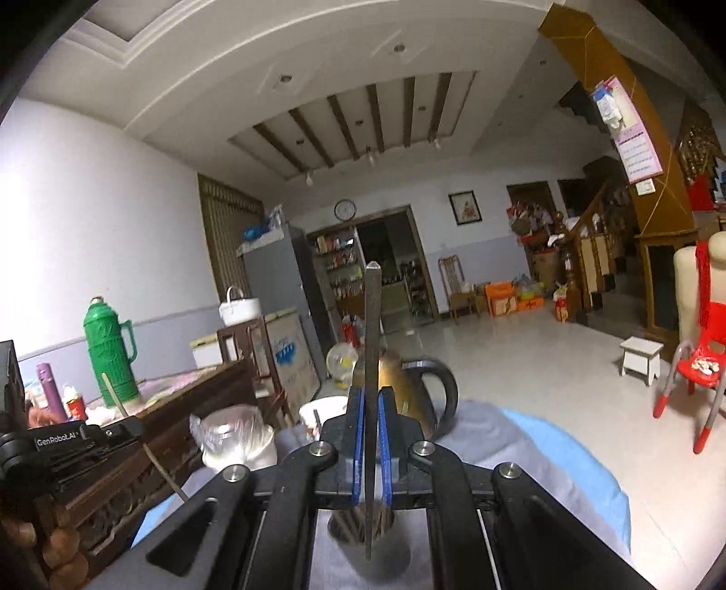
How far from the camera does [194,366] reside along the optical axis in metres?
1.836

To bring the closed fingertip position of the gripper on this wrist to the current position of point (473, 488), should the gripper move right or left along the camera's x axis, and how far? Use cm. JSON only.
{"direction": "right", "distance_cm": 2.9}

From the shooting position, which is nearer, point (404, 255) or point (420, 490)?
point (420, 490)

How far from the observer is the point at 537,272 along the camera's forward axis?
4.059 meters

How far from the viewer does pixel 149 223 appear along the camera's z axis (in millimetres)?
1549

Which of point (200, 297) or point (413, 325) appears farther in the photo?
point (413, 325)

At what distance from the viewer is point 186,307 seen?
6.203ft

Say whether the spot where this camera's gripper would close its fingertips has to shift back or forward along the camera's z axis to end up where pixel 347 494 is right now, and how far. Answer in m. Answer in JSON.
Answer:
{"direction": "back", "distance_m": 0.063}

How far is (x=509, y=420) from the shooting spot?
0.497 meters

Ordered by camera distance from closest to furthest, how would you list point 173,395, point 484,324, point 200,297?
point 173,395 → point 200,297 → point 484,324

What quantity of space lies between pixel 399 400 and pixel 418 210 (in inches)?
170.71

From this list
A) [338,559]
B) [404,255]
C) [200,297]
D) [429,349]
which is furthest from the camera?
[404,255]

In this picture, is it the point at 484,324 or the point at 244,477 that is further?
the point at 484,324

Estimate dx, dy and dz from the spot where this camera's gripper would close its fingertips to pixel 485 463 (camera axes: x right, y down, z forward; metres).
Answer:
(0.204, 0.209, 0.276)

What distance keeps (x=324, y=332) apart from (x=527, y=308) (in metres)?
2.887

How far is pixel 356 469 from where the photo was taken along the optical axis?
75 mm

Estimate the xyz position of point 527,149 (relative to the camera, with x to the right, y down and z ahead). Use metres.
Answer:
(2.928, -3.105, 3.764)

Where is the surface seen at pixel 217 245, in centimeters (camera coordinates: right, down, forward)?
(-151.9, -76.4, 248.3)

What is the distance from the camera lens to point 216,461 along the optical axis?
18.04 inches

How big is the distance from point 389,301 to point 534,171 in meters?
3.701

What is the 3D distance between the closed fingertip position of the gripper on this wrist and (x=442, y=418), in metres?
0.446

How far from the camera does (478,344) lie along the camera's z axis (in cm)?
285.4

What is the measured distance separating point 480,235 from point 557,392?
11.141ft

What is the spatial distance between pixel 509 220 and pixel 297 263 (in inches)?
140.52

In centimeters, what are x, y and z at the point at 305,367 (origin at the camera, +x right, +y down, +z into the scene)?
(-57.3, 44.1, 253.5)

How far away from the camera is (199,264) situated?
7.030 feet

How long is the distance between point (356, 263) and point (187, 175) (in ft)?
10.198
